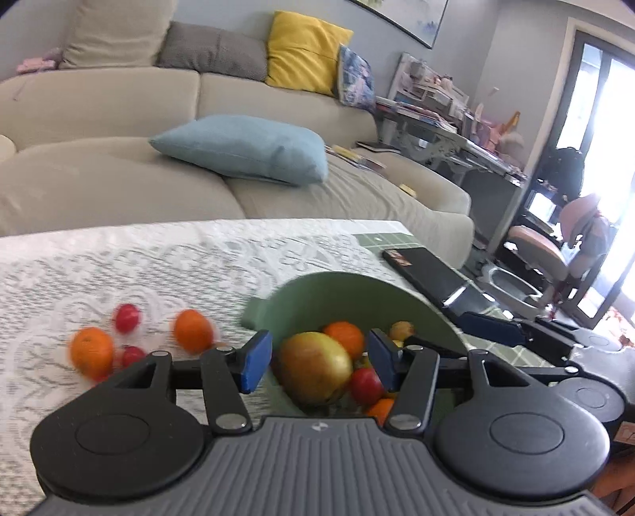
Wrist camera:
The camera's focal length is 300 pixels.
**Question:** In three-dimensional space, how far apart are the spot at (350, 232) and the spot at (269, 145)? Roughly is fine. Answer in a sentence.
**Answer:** The spot at (269, 145) lies at a distance from the spot at (350, 232) of about 0.29 metres.

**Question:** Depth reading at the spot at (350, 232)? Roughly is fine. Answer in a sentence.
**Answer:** The depth of the spot at (350, 232) is 0.62 metres.

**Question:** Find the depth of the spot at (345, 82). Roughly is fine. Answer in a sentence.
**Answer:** As far as I can tell, the spot at (345, 82) is 1.27 metres from the camera.

